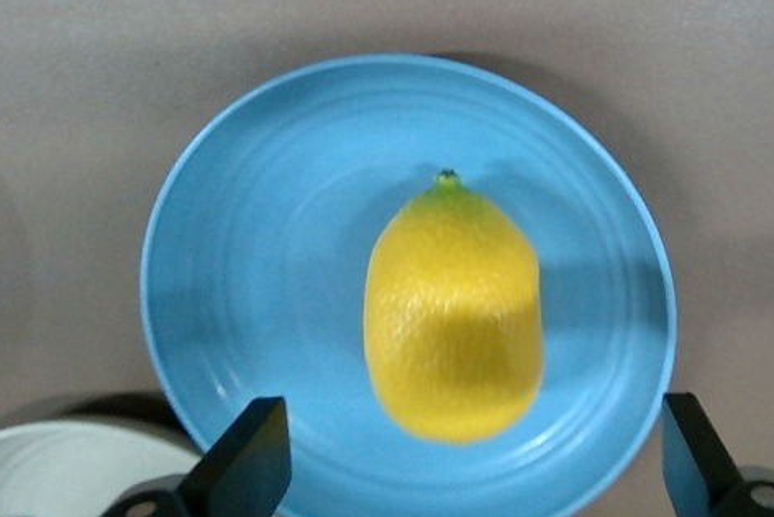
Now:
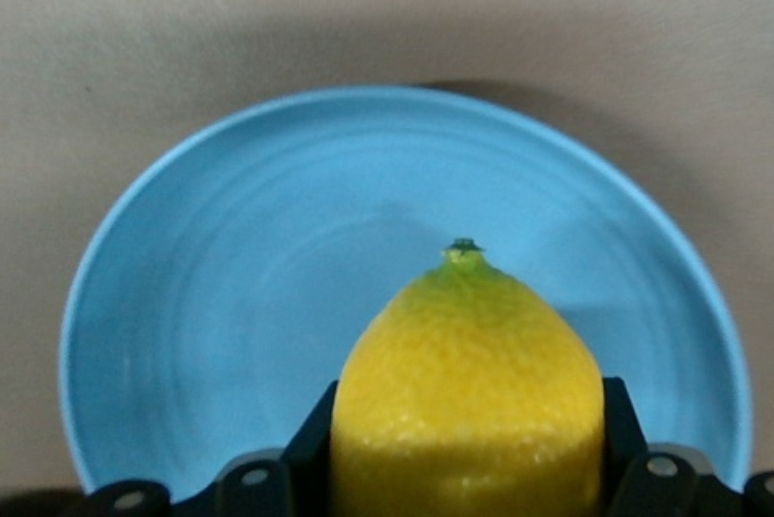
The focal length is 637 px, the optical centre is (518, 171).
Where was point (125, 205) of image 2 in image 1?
[192, 152]
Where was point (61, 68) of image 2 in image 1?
[137, 48]
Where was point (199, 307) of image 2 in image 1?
[246, 236]
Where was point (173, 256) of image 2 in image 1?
[227, 194]
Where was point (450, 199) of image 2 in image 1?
[443, 146]
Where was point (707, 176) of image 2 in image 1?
[646, 126]
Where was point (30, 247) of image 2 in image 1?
[110, 192]
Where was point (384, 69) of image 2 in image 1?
[391, 45]
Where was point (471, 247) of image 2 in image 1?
[452, 173]
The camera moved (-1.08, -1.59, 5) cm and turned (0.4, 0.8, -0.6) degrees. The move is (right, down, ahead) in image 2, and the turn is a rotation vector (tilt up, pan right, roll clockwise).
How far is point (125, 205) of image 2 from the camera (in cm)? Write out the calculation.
In image 1: (192, 152)
Lens distortion: small
Without the rotation = (192, 152) rotated by (-0.4, -0.8, 0.6) degrees = (181, 153)
Parallax in x = 181 - 125 = 56 px
Pixels from centre = 181 - 518 = -337 px
Depth = (focal length * move right - pixels from centre * move ahead) / parallax = (637 * (-1.08) - (-337) * 5) / 56 = (-687.96 - (-1685)) / 56 = 997.04 / 56 = 17.8 cm
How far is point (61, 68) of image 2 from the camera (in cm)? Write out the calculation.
In image 1: (137, 48)
Lens distortion: small
Without the rotation = (137, 48) rotated by (-0.4, -0.8, 0.6) degrees = (127, 48)
Parallax in x = 127 - 61 = 66 px
Pixels from centre = 127 - 518 = -391 px
Depth = (focal length * move right - pixels from centre * move ahead) / parallax = (637 * (-1.08) - (-391) * 5) / 66 = (-687.96 - (-1955)) / 66 = 1267.04 / 66 = 19.2 cm
